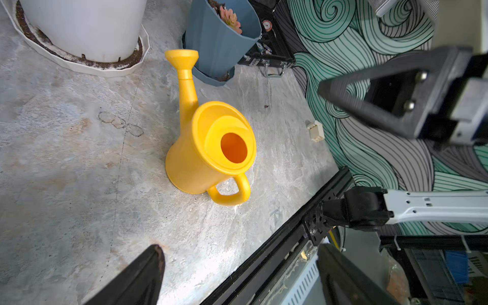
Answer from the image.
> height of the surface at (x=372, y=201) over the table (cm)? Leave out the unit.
13.7
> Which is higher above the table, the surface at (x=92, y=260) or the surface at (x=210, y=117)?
surface at (x=210, y=117)
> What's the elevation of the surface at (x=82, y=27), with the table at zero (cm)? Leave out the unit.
6.0
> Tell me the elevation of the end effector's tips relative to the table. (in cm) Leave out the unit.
19.2
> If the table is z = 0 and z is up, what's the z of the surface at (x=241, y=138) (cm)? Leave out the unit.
12.3
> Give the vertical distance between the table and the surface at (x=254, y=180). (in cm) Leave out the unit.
0.0
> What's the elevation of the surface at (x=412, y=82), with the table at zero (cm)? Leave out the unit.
27.5
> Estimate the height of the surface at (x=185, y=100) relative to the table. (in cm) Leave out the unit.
9.5
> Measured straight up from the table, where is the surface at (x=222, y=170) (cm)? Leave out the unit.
11.9
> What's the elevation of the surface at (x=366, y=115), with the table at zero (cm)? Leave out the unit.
24.1
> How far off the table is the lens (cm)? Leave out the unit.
28.0
